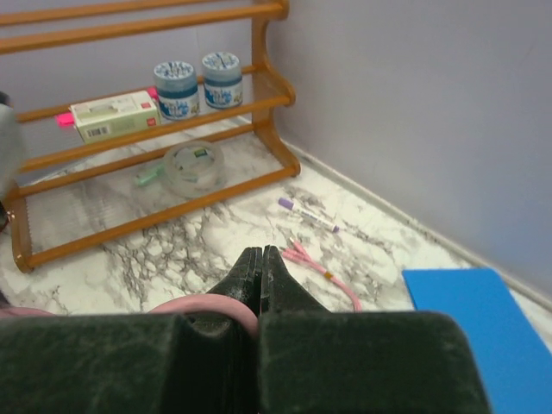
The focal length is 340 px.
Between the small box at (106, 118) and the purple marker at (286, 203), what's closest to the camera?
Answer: the small box
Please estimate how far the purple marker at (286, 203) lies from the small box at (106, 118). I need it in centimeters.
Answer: around 32.8 cm
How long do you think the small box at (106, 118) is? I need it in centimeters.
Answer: around 11.2 cm
